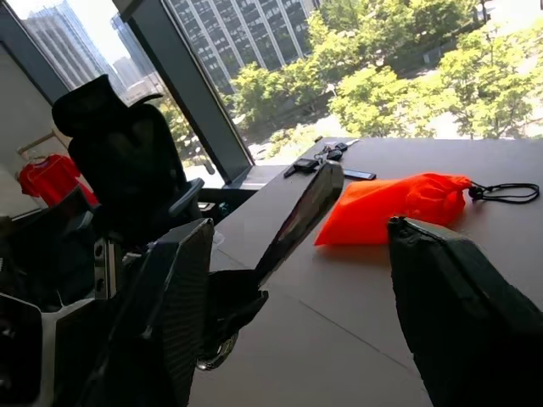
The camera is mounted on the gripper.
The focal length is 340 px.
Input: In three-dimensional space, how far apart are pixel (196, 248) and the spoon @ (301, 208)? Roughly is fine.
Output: around 5 centimeters
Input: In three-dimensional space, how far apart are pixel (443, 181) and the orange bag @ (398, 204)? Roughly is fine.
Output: around 7 centimeters
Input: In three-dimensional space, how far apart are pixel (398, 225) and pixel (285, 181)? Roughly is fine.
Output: around 68 centimeters
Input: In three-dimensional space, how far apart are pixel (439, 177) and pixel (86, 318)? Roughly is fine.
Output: around 42 centimeters
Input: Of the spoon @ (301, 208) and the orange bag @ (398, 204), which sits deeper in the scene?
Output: the orange bag
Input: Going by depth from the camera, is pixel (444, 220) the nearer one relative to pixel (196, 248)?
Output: no
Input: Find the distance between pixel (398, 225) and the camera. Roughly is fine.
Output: around 9 centimeters
